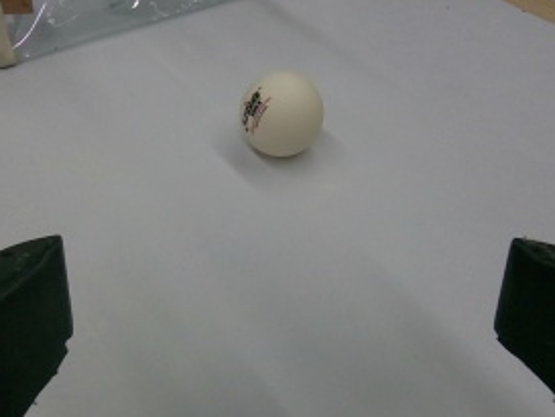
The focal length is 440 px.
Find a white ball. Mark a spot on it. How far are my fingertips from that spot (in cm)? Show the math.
Where the fingertips would meet: at (280, 251), depth: about 11.2 cm
White ball: at (279, 104), depth: about 19.3 cm
Ahead = object depth - fingertip depth = 19.3 - 11.2 = 8.1 cm
Right of the fingertips: about 0.6 cm
Down from the fingertips: about -5.9 cm
Distance = sqrt(ahead^2 + right^2 + down^2) = sqrt(8.1^2 + 0.6^2 + (-5.9)^2) = 10.0 cm
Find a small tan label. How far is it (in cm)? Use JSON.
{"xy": [19, 3], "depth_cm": 24.8}
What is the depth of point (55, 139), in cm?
22.0
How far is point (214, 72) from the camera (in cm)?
26.2
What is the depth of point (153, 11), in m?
0.303
